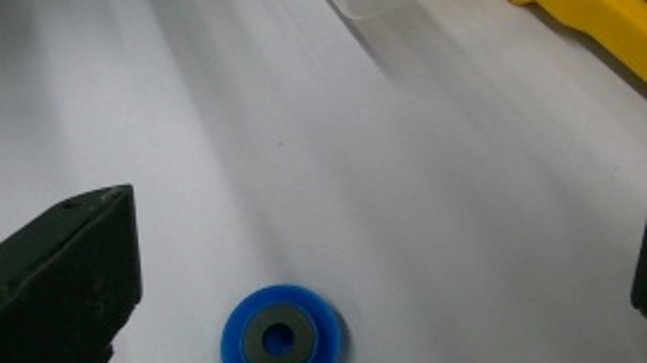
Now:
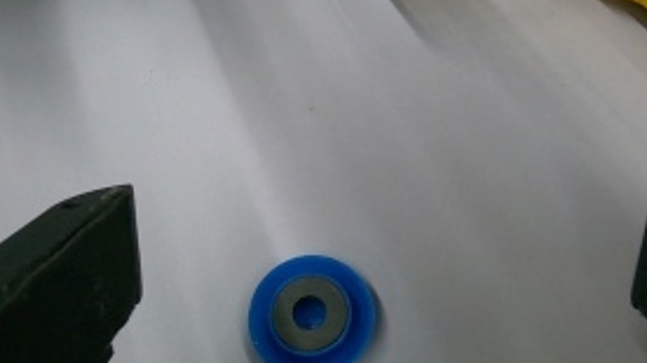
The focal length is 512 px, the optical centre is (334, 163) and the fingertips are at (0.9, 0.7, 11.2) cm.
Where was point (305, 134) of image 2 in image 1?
[275, 169]
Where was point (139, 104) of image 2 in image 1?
[117, 145]
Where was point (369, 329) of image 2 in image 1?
[335, 352]
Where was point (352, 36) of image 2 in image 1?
[320, 73]
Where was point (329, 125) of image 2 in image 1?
[298, 159]
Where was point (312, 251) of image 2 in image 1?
[281, 281]
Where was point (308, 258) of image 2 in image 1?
[276, 288]
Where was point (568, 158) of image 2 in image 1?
[527, 180]
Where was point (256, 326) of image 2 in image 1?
[228, 354]
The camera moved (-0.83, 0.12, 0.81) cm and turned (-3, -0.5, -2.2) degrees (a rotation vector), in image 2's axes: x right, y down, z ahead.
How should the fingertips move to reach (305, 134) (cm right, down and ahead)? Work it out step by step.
Same point in image 1: (275, 169)
Lens distortion: small
Corrected for the turn = (275, 169) rotated by (3, 0.5, 2.2) degrees = (280, 140)
Parallax in x = 280 - 305 = -25 px
Pixels from centre = 280 - 334 = -54 px
Depth = (focal length * move right - pixels from centre * move ahead) / parallax = (512 * (-0.83) - (-54) * 0.81) / (-25) = (-424.96 - (-43.74)) / (-25) = -381.22 / (-25) = 15.2 cm
Right of the camera = (x - centre x) * depth / focal length = (305 - 334) * 15.2 / 512 = -0.9 cm
Down from the camera = (y - centre y) * depth / focal length = (134 - 163) * 15.2 / 512 = -0.9 cm
Offset = (right, down, depth) - fingertips = (-0.9, -0.9, 15.2) - (0.9, 0.7, 11.2) = (-1.8, -1.6, 4.0) cm
Would the fingertips close on that exact spot? no
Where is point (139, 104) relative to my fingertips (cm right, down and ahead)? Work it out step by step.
Same point in image 1: (117, 145)
Lens distortion: small
Corrected for the turn = (117, 145) rotated by (3, 0.5, 2.2) degrees = (123, 110)
Parallax in x = 123 - 139 = -16 px
Pixels from centre = 123 - 334 = -211 px
Depth = (focal length * move right - pixels from centre * move ahead) / parallax = (512 * (-0.83) - (-211) * 0.81) / (-16) = (-424.96 - (-170.91)) / (-16) = -254.05 / (-16) = 15.9 cm
Right of the camera = (x - centre x) * depth / focal length = (139 - 334) * 15.9 / 512 = -6.1 cm
Down from the camera = (y - centre y) * depth / focal length = (104 - 163) * 15.9 / 512 = -1.8 cm
Offset = (right, down, depth) - fingertips = (-6.1, -1.8, 15.9) - (0.9, 0.7, 11.2) = (-7.0, -2.5, 4.7) cm
Would the fingertips close on that exact spot? no
